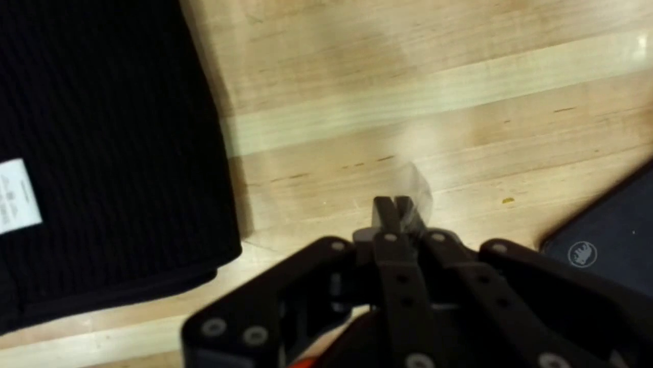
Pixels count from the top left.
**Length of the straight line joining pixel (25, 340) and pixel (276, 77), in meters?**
About 0.269 m.

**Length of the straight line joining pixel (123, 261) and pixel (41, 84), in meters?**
About 0.113 m.

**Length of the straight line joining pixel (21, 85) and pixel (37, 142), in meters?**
About 0.033 m.

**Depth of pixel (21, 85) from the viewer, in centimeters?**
About 21.8 cm.

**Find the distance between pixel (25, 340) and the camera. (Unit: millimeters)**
About 281 mm.

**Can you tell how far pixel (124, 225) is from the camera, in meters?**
About 0.227 m.

